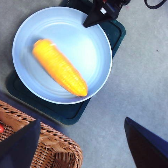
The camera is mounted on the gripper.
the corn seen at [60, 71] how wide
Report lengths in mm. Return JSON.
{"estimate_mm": 48}
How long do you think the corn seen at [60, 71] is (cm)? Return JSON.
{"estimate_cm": 14.4}
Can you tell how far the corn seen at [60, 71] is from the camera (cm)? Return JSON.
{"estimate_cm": 31.0}
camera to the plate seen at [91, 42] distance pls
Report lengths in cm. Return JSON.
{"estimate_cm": 36.5}
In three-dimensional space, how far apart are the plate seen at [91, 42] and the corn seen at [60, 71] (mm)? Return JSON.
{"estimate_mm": 110}
